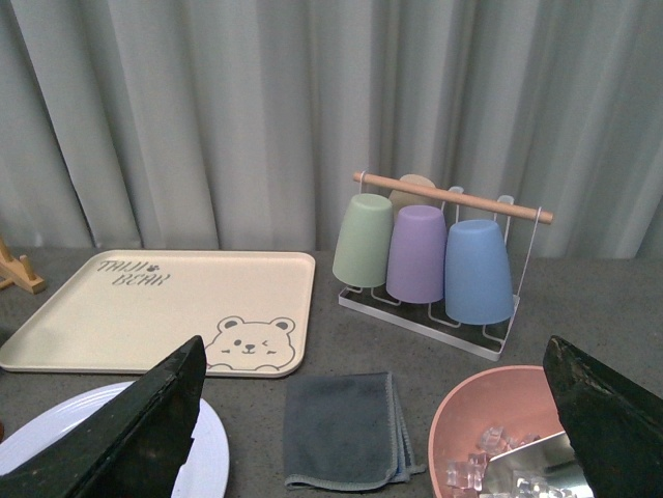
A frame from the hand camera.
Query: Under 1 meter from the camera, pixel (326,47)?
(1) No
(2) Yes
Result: 2
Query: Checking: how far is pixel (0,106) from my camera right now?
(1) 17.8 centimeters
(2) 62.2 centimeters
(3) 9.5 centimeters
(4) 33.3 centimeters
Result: 2
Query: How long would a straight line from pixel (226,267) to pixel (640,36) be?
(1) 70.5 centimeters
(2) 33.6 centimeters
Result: 1
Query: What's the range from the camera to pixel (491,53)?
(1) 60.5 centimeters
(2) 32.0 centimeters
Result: 1
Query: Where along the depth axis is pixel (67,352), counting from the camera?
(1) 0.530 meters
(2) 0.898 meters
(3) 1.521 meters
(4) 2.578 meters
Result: 1
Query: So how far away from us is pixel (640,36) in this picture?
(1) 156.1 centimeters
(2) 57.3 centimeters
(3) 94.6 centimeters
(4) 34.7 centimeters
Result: 2
